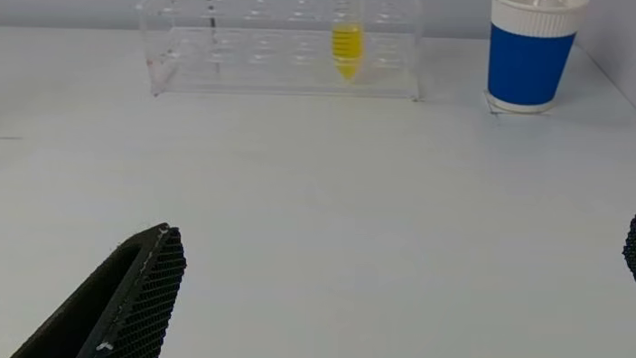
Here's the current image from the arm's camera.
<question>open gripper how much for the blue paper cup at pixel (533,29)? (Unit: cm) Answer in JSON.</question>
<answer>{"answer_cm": 6.3}</answer>
